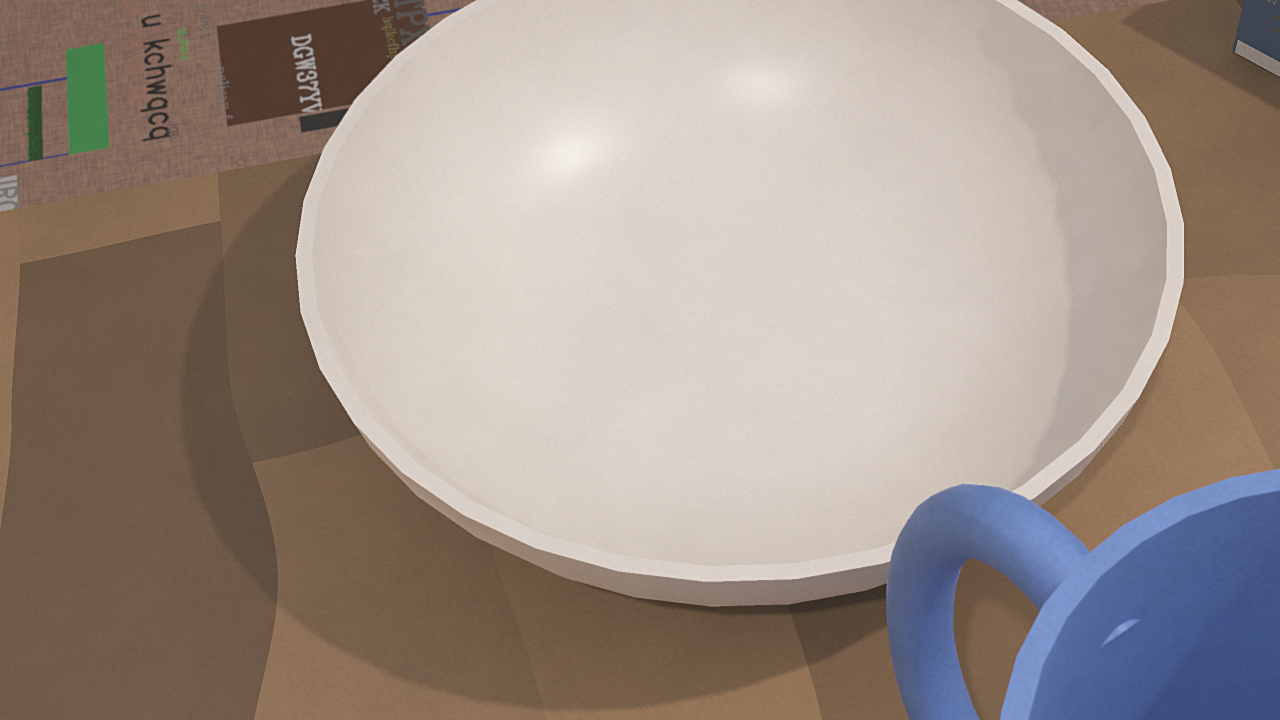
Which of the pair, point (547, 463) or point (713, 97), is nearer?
point (547, 463)

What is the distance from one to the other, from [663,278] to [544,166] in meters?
0.04

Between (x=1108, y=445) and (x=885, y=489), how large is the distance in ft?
0.15

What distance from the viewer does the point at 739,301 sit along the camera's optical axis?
1.324ft

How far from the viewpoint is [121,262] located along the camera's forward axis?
1.394 ft

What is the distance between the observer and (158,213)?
17.08 inches

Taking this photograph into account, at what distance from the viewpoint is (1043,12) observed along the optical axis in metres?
1.47

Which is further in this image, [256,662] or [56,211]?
[56,211]

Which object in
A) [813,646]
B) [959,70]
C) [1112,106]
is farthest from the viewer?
[959,70]

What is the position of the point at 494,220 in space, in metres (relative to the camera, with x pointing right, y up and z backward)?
(-0.030, 0.029, -0.411)

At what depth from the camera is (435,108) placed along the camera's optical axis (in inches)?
16.01

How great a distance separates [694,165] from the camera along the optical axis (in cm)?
42.5

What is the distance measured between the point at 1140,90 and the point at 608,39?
0.395 ft

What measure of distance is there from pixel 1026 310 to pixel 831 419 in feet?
0.15

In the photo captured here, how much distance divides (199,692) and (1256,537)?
19.6cm

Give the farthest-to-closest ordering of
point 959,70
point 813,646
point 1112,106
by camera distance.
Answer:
1. point 959,70
2. point 1112,106
3. point 813,646

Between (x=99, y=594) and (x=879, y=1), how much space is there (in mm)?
198

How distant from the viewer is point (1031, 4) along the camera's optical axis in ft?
4.83

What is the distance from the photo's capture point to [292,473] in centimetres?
38.6

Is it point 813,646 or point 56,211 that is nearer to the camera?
point 813,646

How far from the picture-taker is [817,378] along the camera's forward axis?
39.0cm

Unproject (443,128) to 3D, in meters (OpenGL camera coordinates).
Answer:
(-0.041, 0.048, -0.408)

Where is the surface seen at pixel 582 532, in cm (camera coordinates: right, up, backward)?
(-1.0, -3.1, -35.9)
